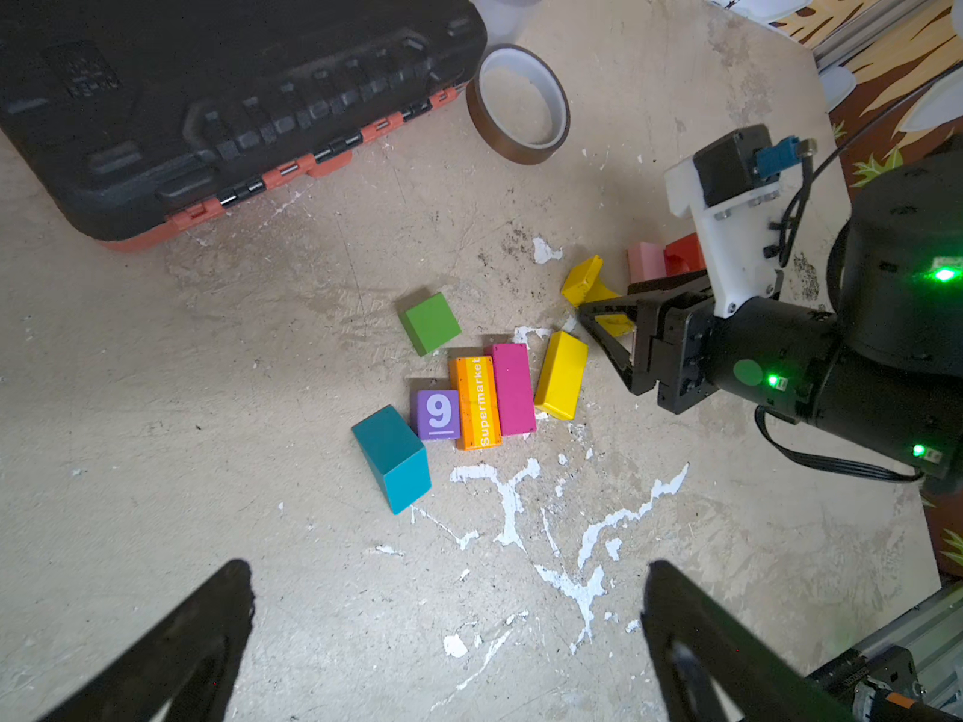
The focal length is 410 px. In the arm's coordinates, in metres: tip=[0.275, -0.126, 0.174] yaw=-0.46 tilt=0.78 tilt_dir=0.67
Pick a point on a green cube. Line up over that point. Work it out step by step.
Green cube: pixel (428, 322)
Where the gripper would land: (336, 510)
Error right in the image ≈ 0.049 m
Error up in the image ≈ 0.110 m
Image right, in the arm's axes = (cos(yaw), sin(yaw)) = (cos(-0.46), sin(-0.46)) = (0.896, -0.444)
Image up, in the arm's axes = (-sin(yaw), cos(yaw)) = (0.444, 0.896)
Move = error right × image right + error up × image up = 0.049 × (0.896, -0.444) + 0.110 × (0.444, 0.896) = (0.093, 0.077) m
Goal = tip + move = (0.275, -0.126) + (0.093, 0.077) = (0.368, -0.049) m
Length of the move = √(0.093² + 0.077²) = 0.121 m
Already lined up (within 0.02 m)? 0.121 ≥ 0.02, so no
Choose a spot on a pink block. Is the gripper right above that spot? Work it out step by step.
Pink block: pixel (508, 354)
Where the gripper would land: (336, 510)
Error right in the image ≈ 0.110 m
Error up in the image ≈ 0.095 m
Image right, in the arm's axes = (cos(yaw), sin(yaw)) = (cos(-0.46), sin(-0.46)) = (0.896, -0.444)
Image up, in the arm's axes = (-sin(yaw), cos(yaw)) = (0.444, 0.896)
Move = error right × image right + error up × image up = 0.110 × (0.896, -0.444) + 0.095 × (0.444, 0.896) = (0.141, 0.036) m
Goal = tip + move = (0.275, -0.126) + (0.141, 0.036) = (0.416, -0.090) m
Length of the move = √(0.141² + 0.036²) = 0.146 m
Lined up (within 0.02 m)? 0.146 ≥ 0.02, so no
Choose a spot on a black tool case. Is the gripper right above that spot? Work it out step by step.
Black tool case: pixel (164, 109)
Where the gripper would land: (336, 510)
Error right in the image ≈ -0.097 m
Error up in the image ≈ 0.175 m
Image right, in the arm's axes = (cos(yaw), sin(yaw)) = (cos(-0.46), sin(-0.46)) = (0.896, -0.444)
Image up, in the arm's axes = (-sin(yaw), cos(yaw)) = (0.444, 0.896)
Move = error right × image right + error up × image up = -0.097 × (0.896, -0.444) + 0.175 × (0.444, 0.896) = (-0.009, 0.200) m
Goal = tip + move = (0.275, -0.126) + (-0.009, 0.200) = (0.266, 0.074) m
Length of the move = √((-0.009)² + 0.200²) = 0.200 m
Lined up (within 0.02 m)? 0.200 ≥ 0.02, so no
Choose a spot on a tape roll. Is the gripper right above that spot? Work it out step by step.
Tape roll: pixel (513, 58)
Where the gripper would land: (336, 510)
Error right in the image ≈ 0.122 m
Error up in the image ≈ 0.335 m
Image right, in the arm's axes = (cos(yaw), sin(yaw)) = (cos(-0.46), sin(-0.46)) = (0.896, -0.444)
Image up, in the arm's axes = (-sin(yaw), cos(yaw)) = (0.444, 0.896)
Move = error right × image right + error up × image up = 0.122 × (0.896, -0.444) + 0.335 × (0.444, 0.896) = (0.258, 0.246) m
Goal = tip + move = (0.275, -0.126) + (0.258, 0.246) = (0.533, 0.120) m
Length of the move = √(0.258² + 0.246²) = 0.356 m
Lined up (within 0.02 m)? 0.356 ≥ 0.02, so no
